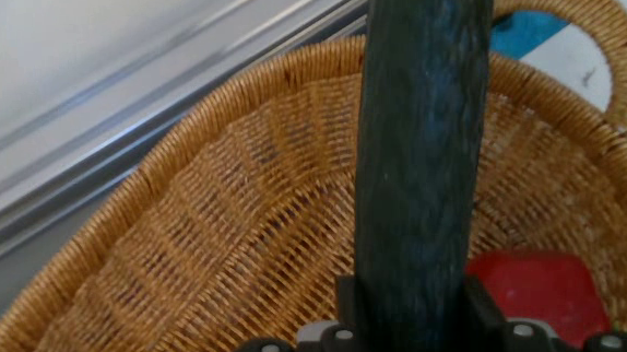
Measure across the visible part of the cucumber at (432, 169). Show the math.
Actual size ≈ 2.8 cm
Endpoints: (358, 164), (476, 172)
Size in pixels = √((476 - 358)² + (172 - 164)²) = 118 px
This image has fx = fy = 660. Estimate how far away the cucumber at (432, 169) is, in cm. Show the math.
Depth = focal length × actual size / size in pixels = 660 × 2.8 / 118 = 15.7 cm
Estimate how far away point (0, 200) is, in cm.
47.1
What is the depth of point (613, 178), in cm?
33.2
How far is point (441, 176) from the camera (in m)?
0.151
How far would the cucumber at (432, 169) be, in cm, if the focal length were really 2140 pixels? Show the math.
Depth = focal length × actual size / size in pixels = 2140 × 2.8 / 118 = 50.8 cm
